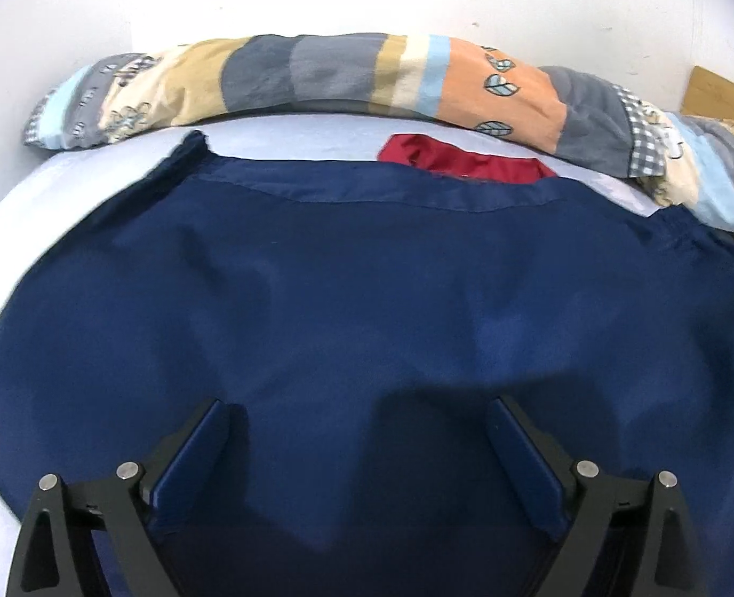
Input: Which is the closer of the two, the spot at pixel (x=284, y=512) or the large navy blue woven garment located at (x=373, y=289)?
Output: the spot at pixel (x=284, y=512)
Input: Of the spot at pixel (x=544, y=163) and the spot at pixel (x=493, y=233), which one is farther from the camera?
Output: the spot at pixel (x=544, y=163)
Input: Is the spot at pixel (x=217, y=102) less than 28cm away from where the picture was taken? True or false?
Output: false
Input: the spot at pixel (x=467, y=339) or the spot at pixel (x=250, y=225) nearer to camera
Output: the spot at pixel (x=467, y=339)
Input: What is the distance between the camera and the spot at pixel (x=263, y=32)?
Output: 66.2cm
